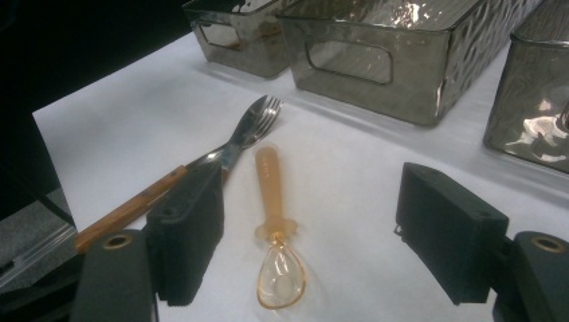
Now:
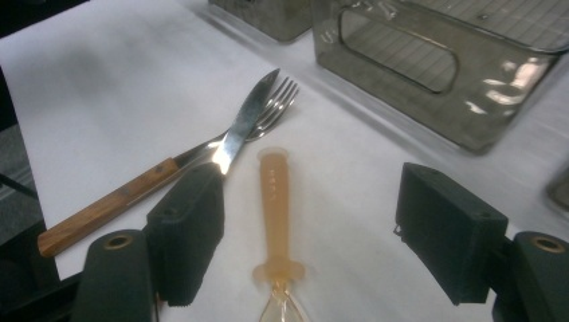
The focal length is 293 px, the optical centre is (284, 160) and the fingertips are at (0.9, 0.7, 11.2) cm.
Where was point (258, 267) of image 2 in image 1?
[258, 227]
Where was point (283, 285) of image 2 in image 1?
[281, 237]
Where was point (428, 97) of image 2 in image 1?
[380, 89]
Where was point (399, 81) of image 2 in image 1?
[357, 83]
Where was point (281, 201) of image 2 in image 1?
[273, 178]
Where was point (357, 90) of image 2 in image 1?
[330, 101]
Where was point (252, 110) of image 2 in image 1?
[247, 124]
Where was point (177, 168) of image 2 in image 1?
[188, 171]
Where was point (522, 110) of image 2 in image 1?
[449, 85]
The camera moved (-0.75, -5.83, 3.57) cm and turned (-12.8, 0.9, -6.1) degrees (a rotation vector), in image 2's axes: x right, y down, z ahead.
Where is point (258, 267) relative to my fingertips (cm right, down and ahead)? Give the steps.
In image 1: (258, 227)
Lens distortion: small
With the camera's turn undone = (258, 227) rotated by (12.8, -0.9, 6.1) degrees = (251, 157)
Parallax in y = 157 - 267 = -110 px
Pixels from centre = 157 - 160 = -3 px
Depth = (focal length · move down - pixels from centre · move ahead) / parallax = (293 · (-5.83) - (-3) · 3.57) / (-110) = (-1708.19 - (-10.71)) / (-110) = -1697.48 / (-110) = 15.4 cm
Right of the camera = (x - centre x) · depth / focal length = (258 - 284) · 15.4 / 293 = -1.4 cm
Down from the camera = (y - centre y) · depth / focal length = (267 - 160) · 15.4 / 293 = 5.6 cm
Offset = (right, down, depth) - fingertips = (-1.4, 5.6, 15.4) - (0.9, 0.7, 11.2) = (-2.3, 4.9, 4.2) cm
Between the fingers? no
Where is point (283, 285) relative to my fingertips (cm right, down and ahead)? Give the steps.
In image 1: (281, 237)
Lens distortion: small
With the camera's turn undone = (281, 237) rotated by (12.8, -0.9, 6.1) degrees = (272, 169)
Parallax in y = 169 - 285 = -116 px
Pixels from centre = 169 - 160 = 9 px
Depth = (focal length · move down - pixels from centre · move ahead) / parallax = (293 · (-5.83) - 9 · 3.57) / (-116) = (-1708.19 - 32.13) / (-116) = -1740.32 / (-116) = 15.0 cm
Right of the camera = (x - centre x) · depth / focal length = (283 - 284) · 15.0 / 293 = -0.1 cm
Down from the camera = (y - centre y) · depth / focal length = (285 - 160) · 15.0 / 293 = 6.4 cm
Offset = (right, down, depth) - fingertips = (-0.1, 6.4, 15.0) - (0.9, 0.7, 11.2) = (-1.0, 5.7, 3.8) cm
Between the fingers? no
